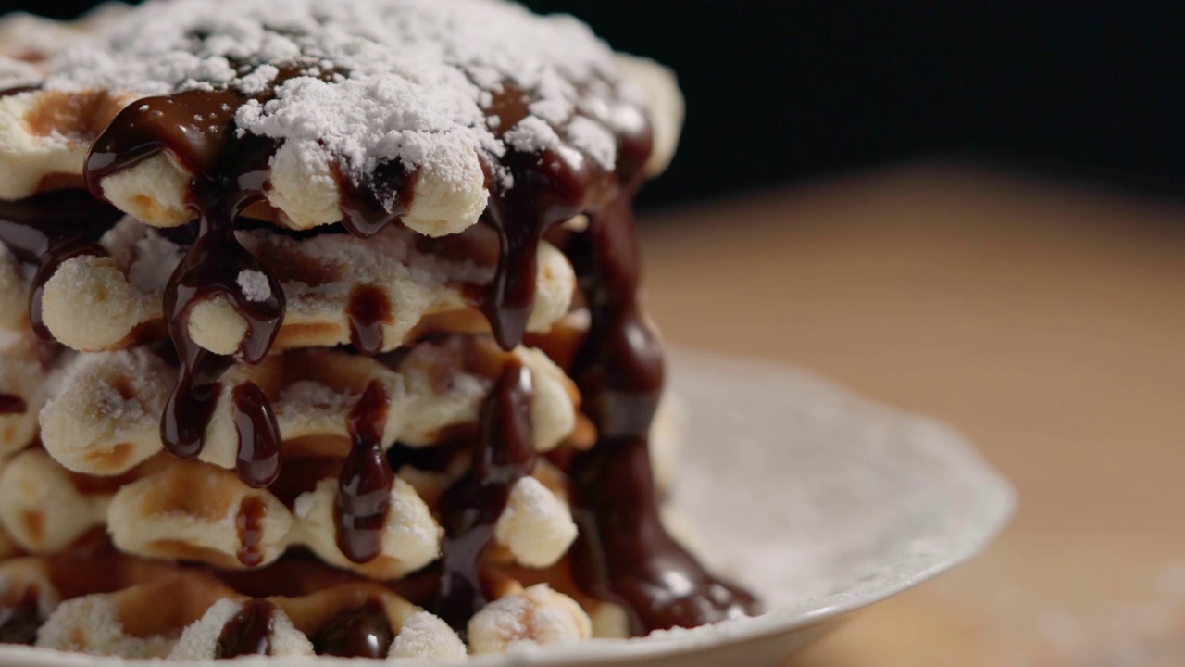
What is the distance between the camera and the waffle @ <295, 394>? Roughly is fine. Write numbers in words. thirty-three centimetres
